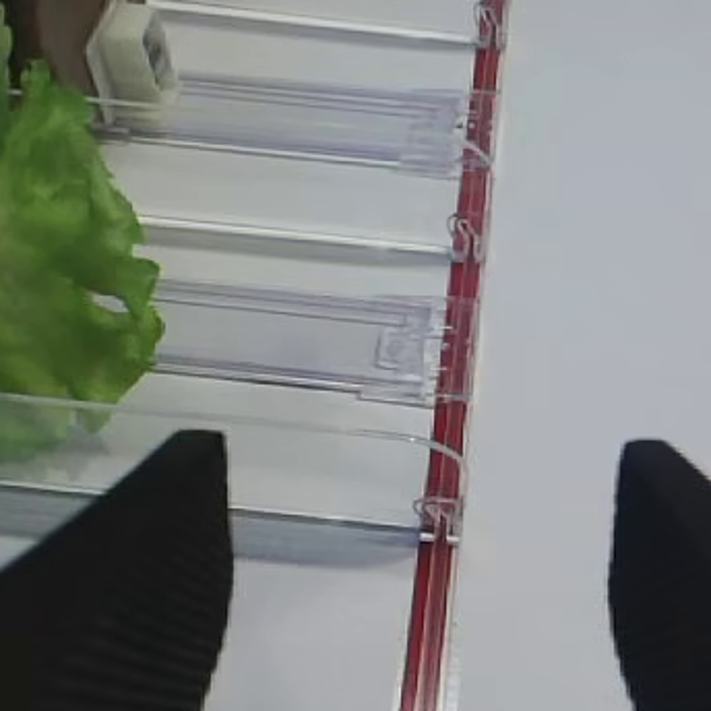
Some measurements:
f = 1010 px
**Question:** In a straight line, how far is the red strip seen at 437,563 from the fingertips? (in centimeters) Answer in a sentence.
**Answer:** The distance from the fingertips to the red strip seen at 437,563 is 18.0 cm.

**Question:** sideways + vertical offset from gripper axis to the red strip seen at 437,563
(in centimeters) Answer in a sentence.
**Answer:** The alignment correction needed for the red strip seen at 437,563 in the end effector's frame is 0.2 cm to the right and 11.7 cm down.

